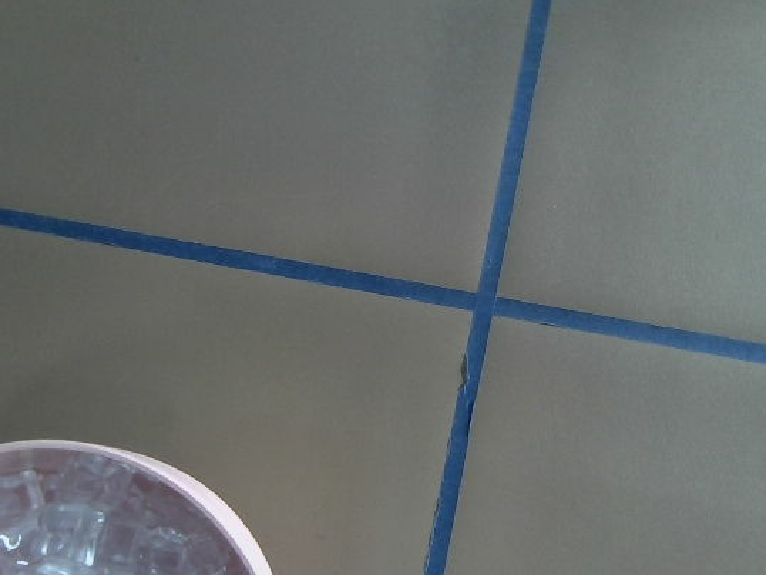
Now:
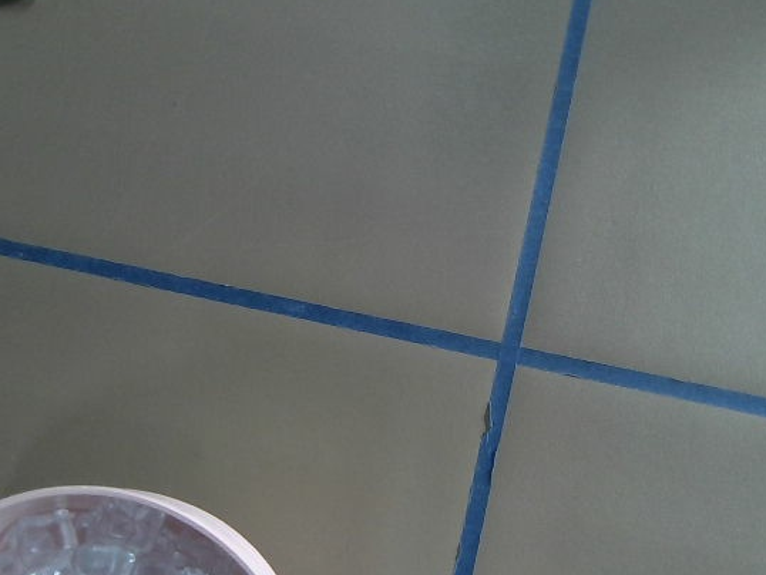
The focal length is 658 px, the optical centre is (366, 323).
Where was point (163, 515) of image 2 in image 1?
[131, 473]
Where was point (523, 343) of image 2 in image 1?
[499, 293]
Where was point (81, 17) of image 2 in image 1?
out of view
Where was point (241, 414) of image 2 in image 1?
[213, 374]
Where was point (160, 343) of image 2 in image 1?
[128, 304]
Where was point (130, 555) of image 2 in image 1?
[99, 515]
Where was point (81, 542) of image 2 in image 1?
[48, 502]
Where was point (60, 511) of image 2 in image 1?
[27, 472]
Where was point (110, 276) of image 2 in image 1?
[75, 237]
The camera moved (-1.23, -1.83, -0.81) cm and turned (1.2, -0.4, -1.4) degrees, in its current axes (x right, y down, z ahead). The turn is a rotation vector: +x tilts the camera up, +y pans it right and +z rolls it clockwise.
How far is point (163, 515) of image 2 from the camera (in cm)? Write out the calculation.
In image 1: (131, 473)
Lens distortion: small
Without the rotation = (131, 473) rotated by (-1.2, 0.4, 1.4) degrees = (131, 481)
Parallax in y = 481 - 515 = -34 px
Pixels from centre = 481 - 323 = 158 px
Depth = (focal length × move down - pixels from centre × move ahead) / parallax = (658 × (-1.83) - 158 × (-0.81)) / (-34) = (-1204.14 - (-127.98)) / (-34) = -1076.16 / (-34) = 31.7 cm
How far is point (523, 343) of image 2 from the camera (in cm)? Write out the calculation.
In image 1: (499, 293)
Lens distortion: small
Without the rotation = (499, 293) rotated by (-1.2, 0.4, 1.4) degrees = (504, 310)
Parallax in y = 310 - 343 = -33 px
Pixels from centre = 310 - 323 = -13 px
Depth = (focal length × move down - pixels from centre × move ahead) / parallax = (658 × (-1.83) - (-13) × (-0.81)) / (-33) = (-1204.14 - 10.53) / (-33) = -1214.67 / (-33) = 36.8 cm
